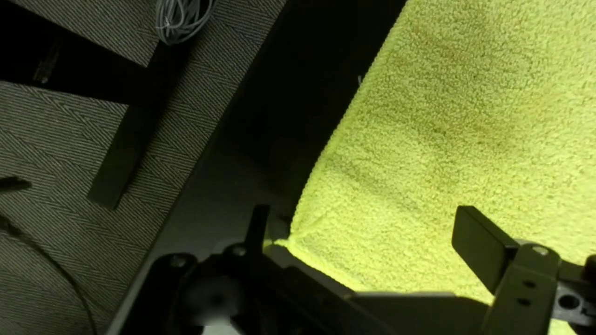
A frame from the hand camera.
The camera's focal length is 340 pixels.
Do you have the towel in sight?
Yes
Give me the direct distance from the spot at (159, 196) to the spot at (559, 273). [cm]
83.8
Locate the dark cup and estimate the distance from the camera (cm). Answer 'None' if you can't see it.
None
